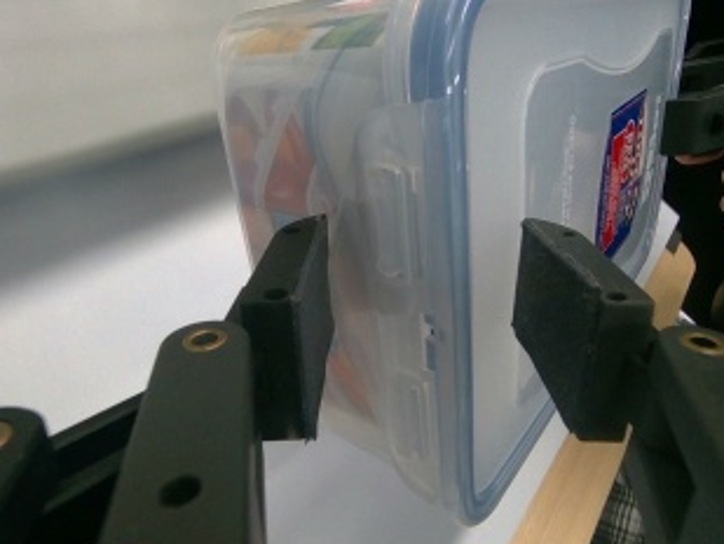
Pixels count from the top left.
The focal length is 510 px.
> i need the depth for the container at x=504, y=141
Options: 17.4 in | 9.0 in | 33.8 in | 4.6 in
4.6 in
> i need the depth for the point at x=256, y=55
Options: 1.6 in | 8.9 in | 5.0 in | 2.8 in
5.0 in
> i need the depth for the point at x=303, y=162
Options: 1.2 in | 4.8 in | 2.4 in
4.8 in
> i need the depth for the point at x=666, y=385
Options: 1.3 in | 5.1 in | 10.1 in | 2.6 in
2.6 in
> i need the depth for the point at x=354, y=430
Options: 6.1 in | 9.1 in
6.1 in
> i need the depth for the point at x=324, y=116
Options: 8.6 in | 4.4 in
4.4 in
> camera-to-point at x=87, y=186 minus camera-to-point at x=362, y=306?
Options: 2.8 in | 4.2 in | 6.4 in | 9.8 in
4.2 in
